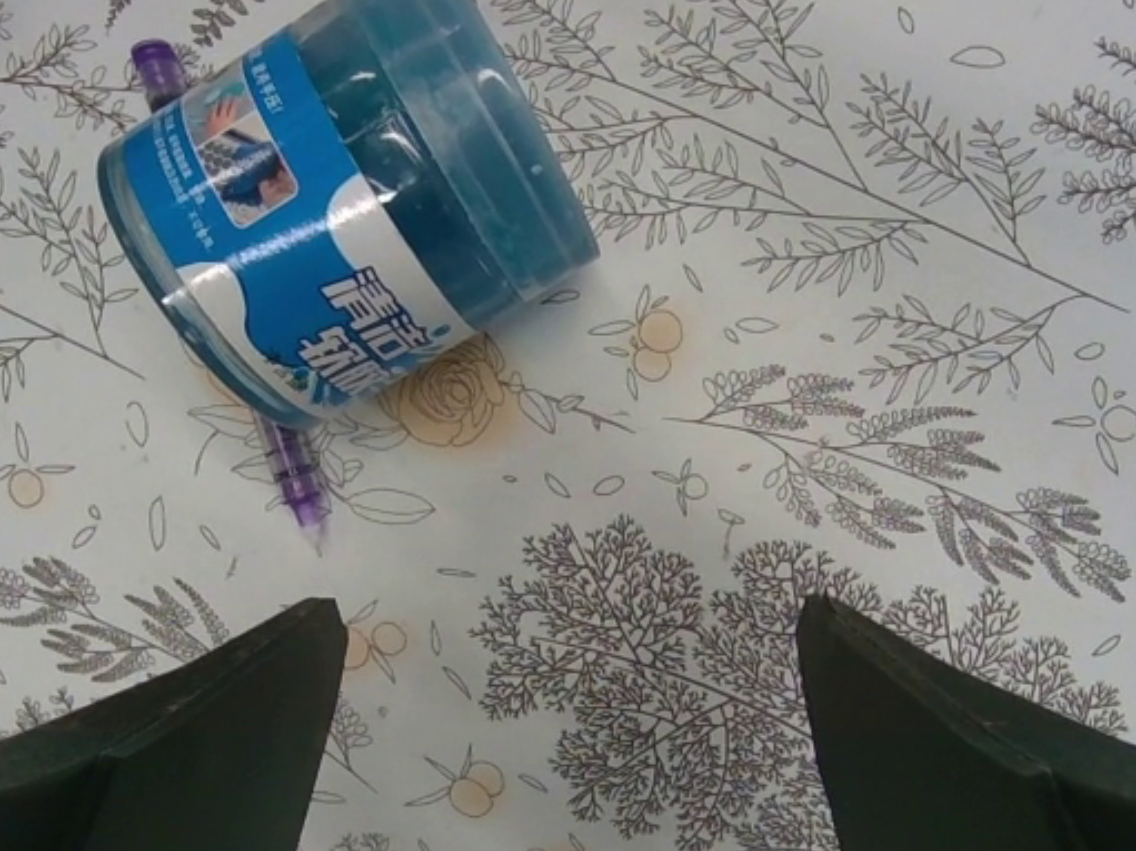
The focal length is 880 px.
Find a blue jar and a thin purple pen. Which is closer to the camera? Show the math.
Blue jar: pixel (356, 196), depth: about 14.1 cm
Thin purple pen: pixel (158, 63), depth: about 19.7 cm
Comparison: 14.1 < 19.7
Closer: blue jar
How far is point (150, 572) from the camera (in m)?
0.215
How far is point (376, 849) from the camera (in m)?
0.217
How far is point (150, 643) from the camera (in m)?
0.216
